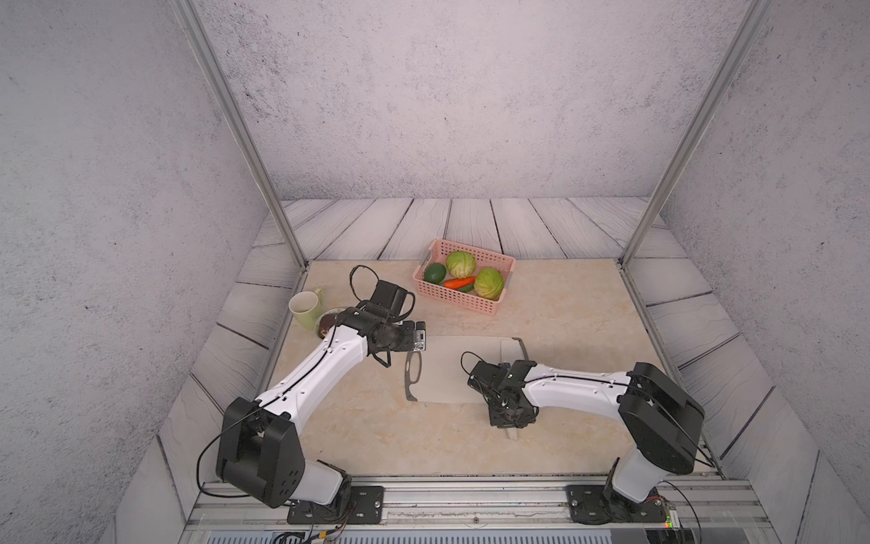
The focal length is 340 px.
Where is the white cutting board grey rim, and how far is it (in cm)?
(452, 358), 75.0 cm
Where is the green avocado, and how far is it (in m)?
(434, 272), 1.144 m
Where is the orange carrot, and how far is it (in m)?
(453, 284), 1.129 m
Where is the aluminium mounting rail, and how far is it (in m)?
(451, 510), 0.742 m
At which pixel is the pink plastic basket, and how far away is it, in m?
(440, 250), 1.221 m
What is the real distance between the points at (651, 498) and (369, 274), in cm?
77.7
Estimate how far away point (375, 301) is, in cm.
66.1
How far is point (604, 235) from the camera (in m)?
1.199
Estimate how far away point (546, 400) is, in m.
0.592
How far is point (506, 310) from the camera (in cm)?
109.1
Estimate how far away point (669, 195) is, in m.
1.032
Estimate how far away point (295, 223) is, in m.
1.144
